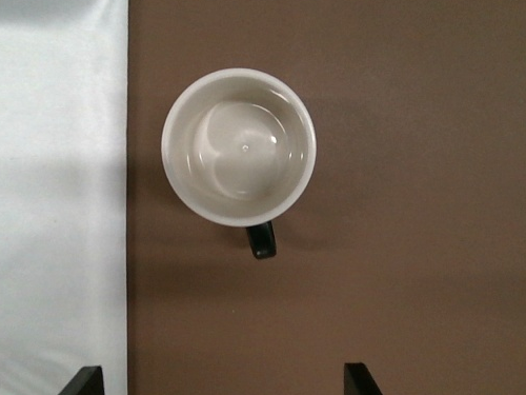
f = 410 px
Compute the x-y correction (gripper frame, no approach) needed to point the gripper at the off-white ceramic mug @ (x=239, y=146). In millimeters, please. right: 2 millimeters; up: 101 millimeters
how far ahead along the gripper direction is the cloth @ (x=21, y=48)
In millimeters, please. ~190 millimeters
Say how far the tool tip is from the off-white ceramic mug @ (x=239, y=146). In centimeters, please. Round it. ~21 centimeters
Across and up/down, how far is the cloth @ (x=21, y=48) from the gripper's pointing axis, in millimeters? left: 176 millimeters; up: 181 millimeters
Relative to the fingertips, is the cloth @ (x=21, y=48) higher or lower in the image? higher
